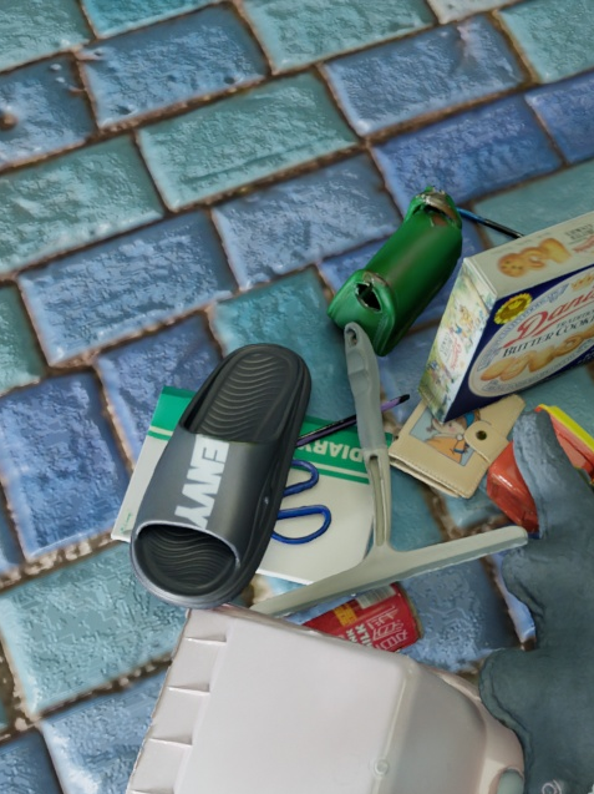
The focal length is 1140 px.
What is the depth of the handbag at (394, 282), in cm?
99.8
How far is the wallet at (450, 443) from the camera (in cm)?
99.0
